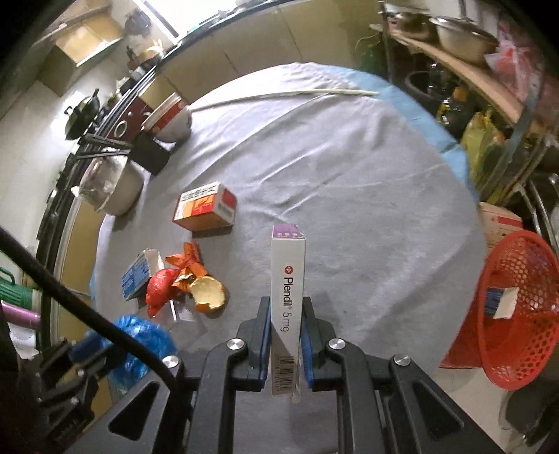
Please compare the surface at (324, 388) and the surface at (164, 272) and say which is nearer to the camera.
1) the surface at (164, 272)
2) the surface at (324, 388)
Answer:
2
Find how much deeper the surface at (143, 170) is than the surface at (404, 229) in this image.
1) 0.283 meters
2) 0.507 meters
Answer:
1
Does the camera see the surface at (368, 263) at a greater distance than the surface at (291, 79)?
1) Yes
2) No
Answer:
2
